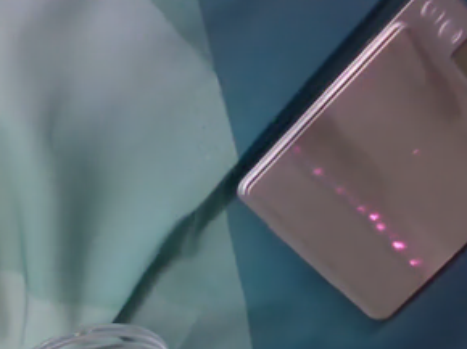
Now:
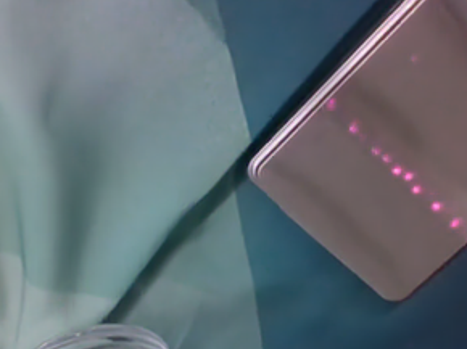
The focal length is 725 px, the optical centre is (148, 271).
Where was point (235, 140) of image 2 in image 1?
[224, 158]
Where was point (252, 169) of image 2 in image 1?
[241, 188]
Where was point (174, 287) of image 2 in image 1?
[169, 305]
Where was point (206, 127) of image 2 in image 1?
[199, 149]
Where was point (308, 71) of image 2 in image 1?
[292, 97]
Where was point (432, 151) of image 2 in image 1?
[409, 173]
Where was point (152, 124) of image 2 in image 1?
[148, 145]
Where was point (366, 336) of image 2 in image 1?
out of view
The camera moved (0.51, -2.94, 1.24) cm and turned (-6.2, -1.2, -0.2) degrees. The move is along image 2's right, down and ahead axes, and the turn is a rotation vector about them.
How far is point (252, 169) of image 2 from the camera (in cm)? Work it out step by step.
Match in image 1: (241, 188)
Lens distortion: small
Corrected for the turn = (241, 188) rotated by (6.2, 1.2, 0.2) degrees = (259, 107)
Shift in y = 107 - 169 = -62 px
Pixels from centre = 107 - 271 = -164 px
Depth = (focal length * move down - pixels from centre * move ahead) / shift = (725 * (-2.94) - (-164) * 1.24) / (-62) = (-2131.5 - (-203.36)) / (-62) = -1928.14 / (-62) = 31.1 cm
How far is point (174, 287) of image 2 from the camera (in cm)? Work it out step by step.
Match in image 1: (169, 305)
Lens distortion: small
Corrected for the turn = (169, 305) rotated by (6.2, 1.2, 0.2) degrees = (184, 227)
Shift in y = 227 - 287 = -60 px
Pixels from centre = 227 - 271 = -44 px
Depth = (focal length * move down - pixels from centre * move ahead) / shift = (725 * (-2.94) - (-44) * 1.24) / (-60) = (-2131.5 - (-54.56)) / (-60) = -2076.94 / (-60) = 34.6 cm
